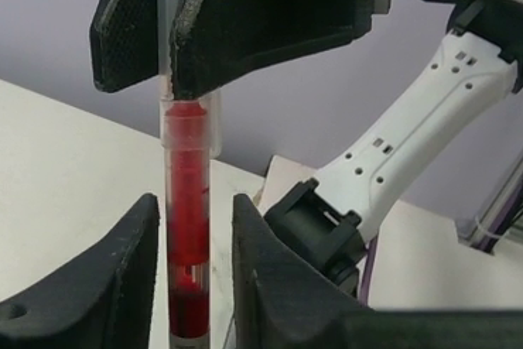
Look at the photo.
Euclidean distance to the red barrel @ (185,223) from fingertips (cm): 3.2
